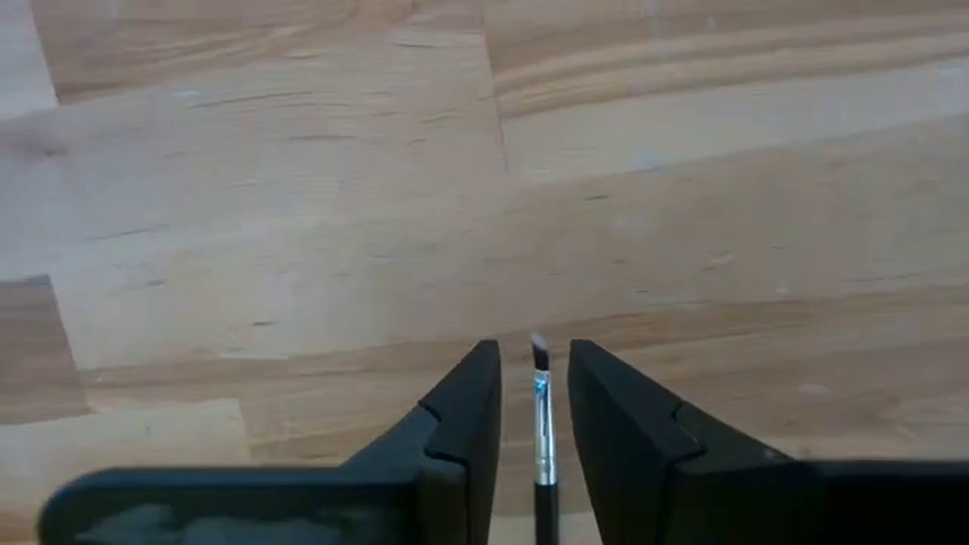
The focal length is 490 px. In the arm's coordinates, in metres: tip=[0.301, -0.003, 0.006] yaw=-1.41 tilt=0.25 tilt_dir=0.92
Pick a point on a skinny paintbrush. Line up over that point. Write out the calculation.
Skinny paintbrush: pixel (541, 439)
Spot straight below the gripper: (547, 332)
Error right in the picture ≈ -0.001 m
Error up in the picture ≈ -0.029 m
Picture right, in the arm's axes = (cos(yaw), sin(yaw)) = (cos(-1.41), sin(-1.41)) = (0.160, -0.987)
Picture up, in the arm's axes = (-sin(yaw), cos(yaw)) = (0.987, 0.160)
Move = error right * picture right + error up * picture up = -0.001 * (0.160, -0.987) + (-0.029) * (0.987, 0.160) = (-0.029, -0.004) m
Goal = tip + move = (0.301, -0.003) + (-0.029, -0.004) = (0.272, -0.007) m
Distance to move = sqrt((-0.029)^2 + (-0.004)^2) = 0.029 m
Already lined up (within 0.02 m)? 0.029 >= 0.02, so no
